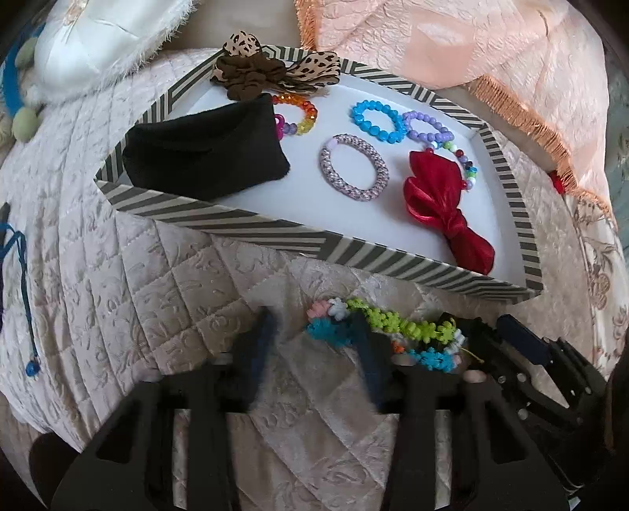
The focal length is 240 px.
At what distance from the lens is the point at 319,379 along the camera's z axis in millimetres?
114

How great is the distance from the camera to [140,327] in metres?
0.106

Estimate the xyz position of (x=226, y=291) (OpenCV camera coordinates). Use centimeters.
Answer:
(-4.6, 1.8, 12.5)

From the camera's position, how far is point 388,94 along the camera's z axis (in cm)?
22.6

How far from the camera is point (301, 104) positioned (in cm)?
19.1

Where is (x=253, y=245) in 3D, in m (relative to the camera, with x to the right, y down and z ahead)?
(-0.033, -0.007, 0.138)

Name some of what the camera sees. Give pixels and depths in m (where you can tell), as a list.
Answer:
- black pouch [204,154]: 0.116 m
- leopard-print bow [270,70]: 0.162 m
- colourful flower hair ties [392,326]
- striped tray [274,232]: 0.116 m
- lilac woven ring [354,168]

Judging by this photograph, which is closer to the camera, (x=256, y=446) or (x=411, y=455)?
(x=411, y=455)

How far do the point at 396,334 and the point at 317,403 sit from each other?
5.9 cm

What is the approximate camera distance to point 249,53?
0.581ft

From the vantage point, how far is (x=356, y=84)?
0.223m

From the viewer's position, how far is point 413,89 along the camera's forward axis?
0.212m

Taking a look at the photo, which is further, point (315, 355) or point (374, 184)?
point (374, 184)

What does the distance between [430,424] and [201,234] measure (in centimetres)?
14.4

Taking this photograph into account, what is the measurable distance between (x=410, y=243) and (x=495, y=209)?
0.440ft

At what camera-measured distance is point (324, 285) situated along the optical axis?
13.6 centimetres

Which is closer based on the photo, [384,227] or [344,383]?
[344,383]

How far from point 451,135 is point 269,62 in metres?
0.204
